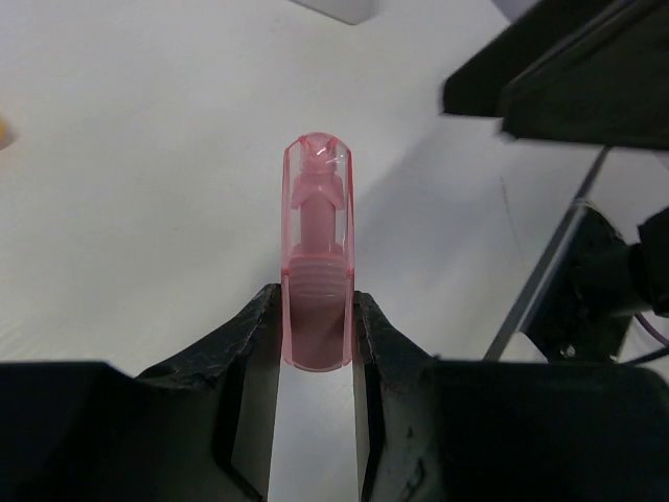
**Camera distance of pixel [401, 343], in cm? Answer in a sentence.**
Its depth is about 9.1 cm.

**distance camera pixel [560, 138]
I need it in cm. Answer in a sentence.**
I'd say 9.6 cm.

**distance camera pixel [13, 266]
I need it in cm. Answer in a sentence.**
Its depth is about 22.4 cm.

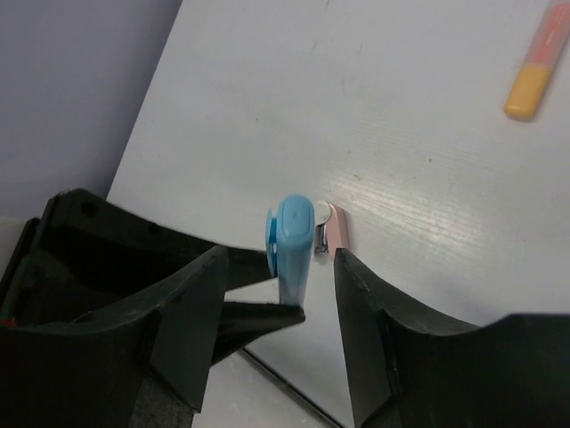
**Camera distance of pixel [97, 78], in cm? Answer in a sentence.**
Its depth is about 58.0 cm.

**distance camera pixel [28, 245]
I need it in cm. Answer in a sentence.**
I'd say 15.4 cm.

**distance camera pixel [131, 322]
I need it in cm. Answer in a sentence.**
Its depth is about 6.9 cm.

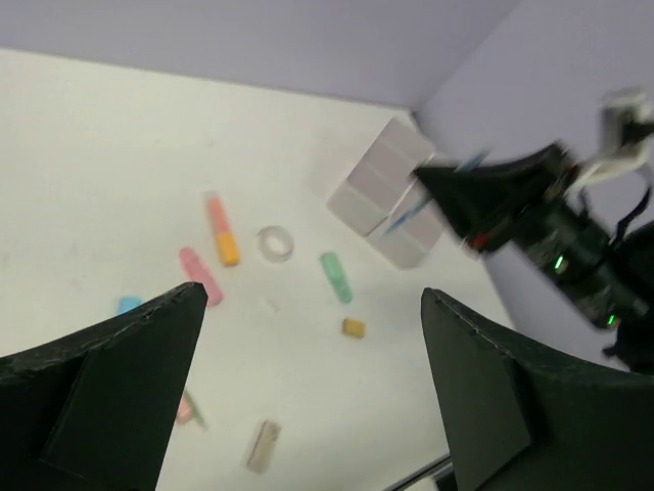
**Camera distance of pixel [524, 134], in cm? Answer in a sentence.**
Its depth is about 78.7 cm.

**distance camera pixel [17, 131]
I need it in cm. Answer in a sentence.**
I'd say 49.6 cm.

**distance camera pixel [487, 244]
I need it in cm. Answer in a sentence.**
Its depth is about 33.1 cm.

